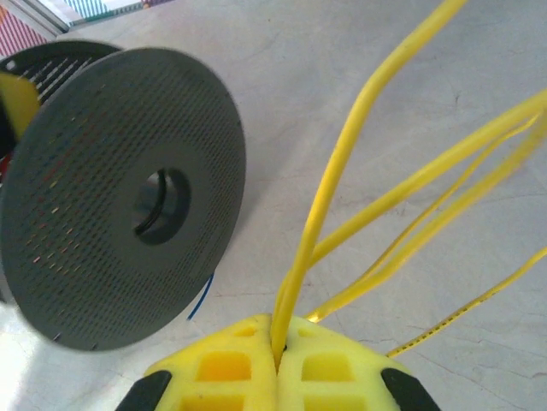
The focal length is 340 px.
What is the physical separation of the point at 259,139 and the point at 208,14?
255 millimetres

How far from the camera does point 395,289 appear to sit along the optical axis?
10.97 inches

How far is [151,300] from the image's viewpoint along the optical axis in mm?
243

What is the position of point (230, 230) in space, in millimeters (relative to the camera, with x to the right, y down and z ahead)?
(-36, 22, 307)

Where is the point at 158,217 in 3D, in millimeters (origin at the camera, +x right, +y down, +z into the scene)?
(-80, 8, 243)

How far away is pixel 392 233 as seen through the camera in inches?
11.55

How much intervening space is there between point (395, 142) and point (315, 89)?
0.11 metres

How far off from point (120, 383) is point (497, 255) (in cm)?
38.7

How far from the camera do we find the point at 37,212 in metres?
0.16

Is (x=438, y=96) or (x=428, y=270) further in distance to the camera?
(x=438, y=96)

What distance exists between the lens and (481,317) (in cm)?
24.8

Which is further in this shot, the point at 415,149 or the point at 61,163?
the point at 415,149

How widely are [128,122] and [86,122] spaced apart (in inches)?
0.91

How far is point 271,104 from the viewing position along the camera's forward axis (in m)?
0.40

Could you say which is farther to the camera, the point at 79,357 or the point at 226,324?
the point at 79,357

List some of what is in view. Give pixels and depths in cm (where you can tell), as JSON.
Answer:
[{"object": "grey table", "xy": [453, 86], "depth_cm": 31.1}, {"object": "yellow cable", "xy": [338, 169]}]

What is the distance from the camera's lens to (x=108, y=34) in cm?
61.4

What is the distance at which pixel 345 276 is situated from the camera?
0.30 m
